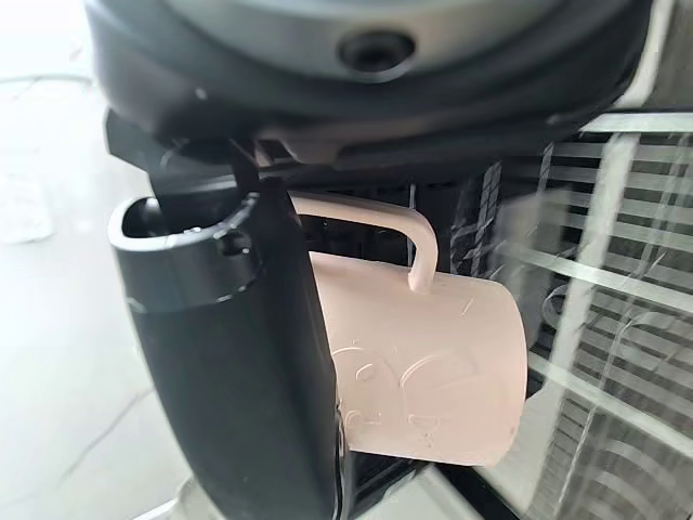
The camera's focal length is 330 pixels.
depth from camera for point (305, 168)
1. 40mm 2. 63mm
2.

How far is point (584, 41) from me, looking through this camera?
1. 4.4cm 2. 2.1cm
1.

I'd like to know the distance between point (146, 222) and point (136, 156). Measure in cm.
1.1cm.

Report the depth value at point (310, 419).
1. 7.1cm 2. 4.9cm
1.

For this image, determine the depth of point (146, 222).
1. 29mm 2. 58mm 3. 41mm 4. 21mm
2.

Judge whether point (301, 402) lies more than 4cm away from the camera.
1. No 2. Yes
2.

